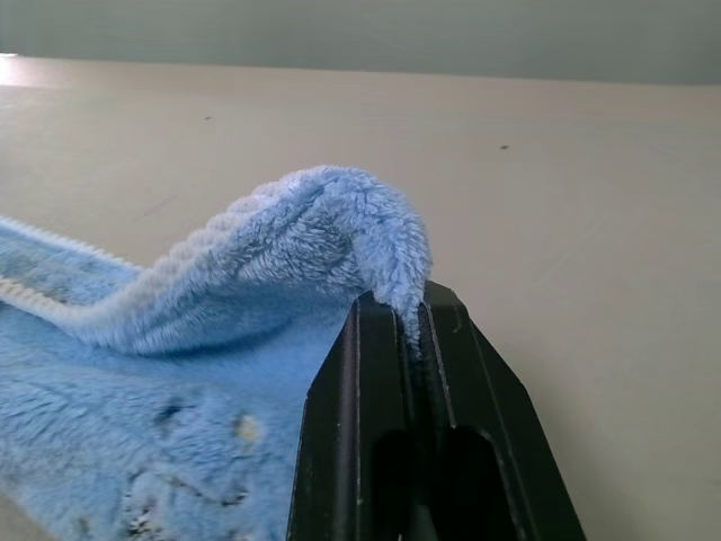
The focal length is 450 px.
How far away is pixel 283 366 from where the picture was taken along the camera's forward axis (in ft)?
0.358

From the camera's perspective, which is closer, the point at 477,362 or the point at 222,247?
the point at 477,362

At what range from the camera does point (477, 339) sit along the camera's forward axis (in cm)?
7.0

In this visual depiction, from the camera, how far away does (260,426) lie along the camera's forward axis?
0.094 m

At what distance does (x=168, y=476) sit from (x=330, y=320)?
46 millimetres

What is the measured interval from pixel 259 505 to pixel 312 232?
5.2cm

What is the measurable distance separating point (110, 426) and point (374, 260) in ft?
0.212

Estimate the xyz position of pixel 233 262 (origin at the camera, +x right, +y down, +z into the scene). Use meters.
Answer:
(-0.027, -0.002, 0.098)

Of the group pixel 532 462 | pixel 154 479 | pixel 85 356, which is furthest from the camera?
pixel 85 356

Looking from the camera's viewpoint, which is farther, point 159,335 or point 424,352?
point 159,335

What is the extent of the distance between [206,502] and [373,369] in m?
0.041

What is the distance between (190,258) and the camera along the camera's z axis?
9.9 centimetres

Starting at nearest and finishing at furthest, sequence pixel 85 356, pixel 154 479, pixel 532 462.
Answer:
pixel 532 462
pixel 154 479
pixel 85 356

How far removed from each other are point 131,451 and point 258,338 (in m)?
0.036

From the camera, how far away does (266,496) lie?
0.258 ft

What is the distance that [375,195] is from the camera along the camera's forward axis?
0.295 ft

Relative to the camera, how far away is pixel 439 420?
6.2cm

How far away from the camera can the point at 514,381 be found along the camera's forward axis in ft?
0.216

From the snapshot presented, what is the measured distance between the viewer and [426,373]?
6.8 cm

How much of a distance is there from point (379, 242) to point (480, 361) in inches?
1.21

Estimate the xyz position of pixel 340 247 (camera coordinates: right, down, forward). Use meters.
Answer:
(-0.003, -0.005, 0.094)

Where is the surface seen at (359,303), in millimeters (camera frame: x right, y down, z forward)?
(1, 6, 79)

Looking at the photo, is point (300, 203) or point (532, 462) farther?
point (300, 203)
